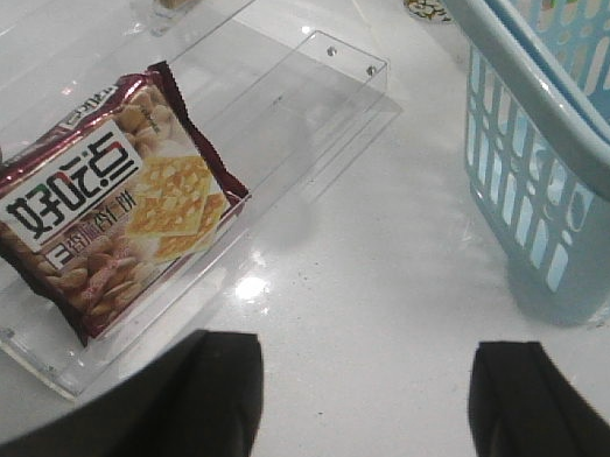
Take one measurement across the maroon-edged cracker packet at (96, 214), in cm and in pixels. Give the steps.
Real span ≈ 13.8 cm
Opposite edges: (19, 272), (203, 135)
Apparent span = √((203 - 19)² + (272 - 135)²) = 229 px
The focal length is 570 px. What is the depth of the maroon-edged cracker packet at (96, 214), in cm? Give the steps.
Distance from the camera = focal length · real span / apparent span = 570 · 13.8 / 229 = 34.3 cm
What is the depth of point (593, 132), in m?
0.236
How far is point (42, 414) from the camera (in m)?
0.365
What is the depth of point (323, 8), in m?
0.588
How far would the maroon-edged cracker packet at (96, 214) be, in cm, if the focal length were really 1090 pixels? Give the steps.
Distance from the camera = focal length · real span / apparent span = 1090 · 13.8 / 229 = 65.7 cm
